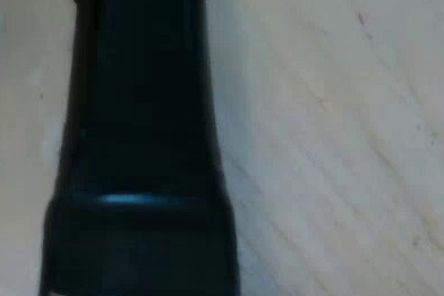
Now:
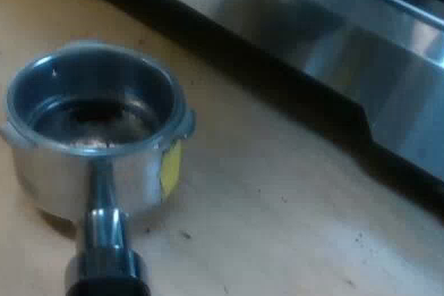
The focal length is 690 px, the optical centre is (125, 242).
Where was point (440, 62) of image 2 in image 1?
out of view
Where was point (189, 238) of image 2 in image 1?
out of view
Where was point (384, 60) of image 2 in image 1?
out of view
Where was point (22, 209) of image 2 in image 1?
out of view
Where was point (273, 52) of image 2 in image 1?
out of view
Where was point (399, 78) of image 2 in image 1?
out of view
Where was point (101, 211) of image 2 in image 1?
out of view
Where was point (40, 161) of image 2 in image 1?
out of view
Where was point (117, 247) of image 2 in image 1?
out of view
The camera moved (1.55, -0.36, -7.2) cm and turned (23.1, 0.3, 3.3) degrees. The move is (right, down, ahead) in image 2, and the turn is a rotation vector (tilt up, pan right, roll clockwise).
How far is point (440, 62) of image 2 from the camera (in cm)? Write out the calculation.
In image 1: out of view, so can't triangulate
Depth by eye ≈ 23.1 cm
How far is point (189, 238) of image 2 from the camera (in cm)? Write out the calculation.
In image 1: out of view, so can't triangulate
Depth by eye ≈ 24.3 cm
